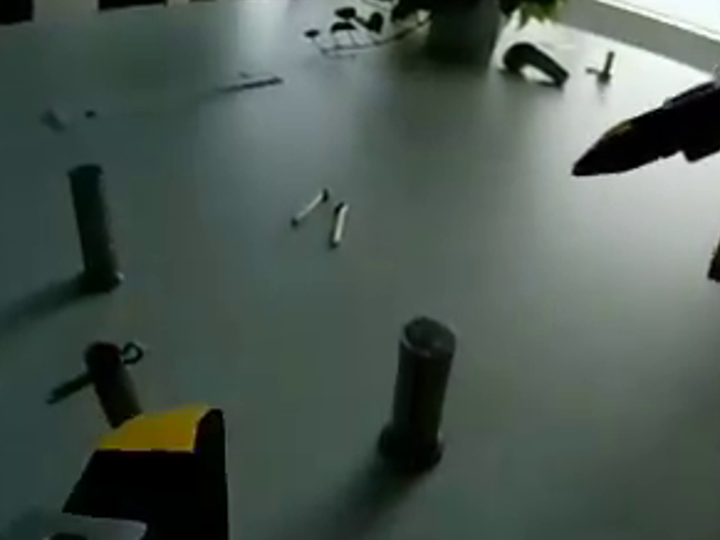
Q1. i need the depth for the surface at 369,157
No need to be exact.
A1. It's roughly 460mm from the lens.

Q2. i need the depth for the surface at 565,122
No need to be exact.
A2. It's roughly 634mm from the lens.

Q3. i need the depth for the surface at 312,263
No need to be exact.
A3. It's roughly 321mm from the lens.

